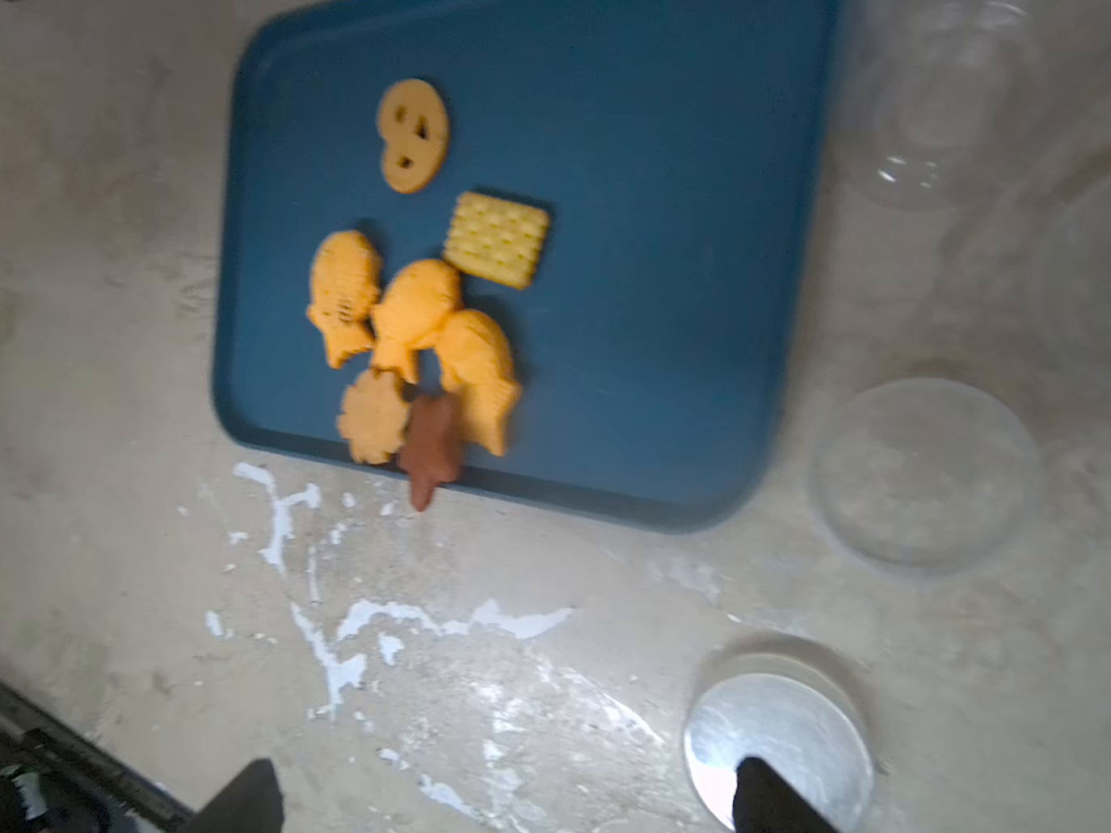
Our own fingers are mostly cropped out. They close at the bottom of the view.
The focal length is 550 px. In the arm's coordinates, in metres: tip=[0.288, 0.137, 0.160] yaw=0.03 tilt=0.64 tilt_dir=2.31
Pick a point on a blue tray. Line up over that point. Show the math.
Blue tray: pixel (637, 115)
Where the gripper would land: (661, 614)
Offset right in the image ≈ -0.008 m
Offset up in the image ≈ 0.193 m
Image right, in the arm's axes = (cos(yaw), sin(yaw)) = (cos(0.03), sin(0.03)) = (1.000, 0.030)
Image up, in the arm's axes = (-sin(yaw), cos(yaw)) = (-0.030, 1.000)
Move = offset right * image right + offset up * image up = -0.008 * (1.000, 0.030) + 0.193 * (-0.030, 1.000) = (-0.014, 0.193) m
New position = tip + move = (0.288, 0.137) + (-0.014, 0.193) = (0.274, 0.330) m
Distance to move = sqrt((-0.014)^2 + 0.193^2) = 0.194 m
Already lined up (within 0.02 m)? 0.194 >= 0.02, so no
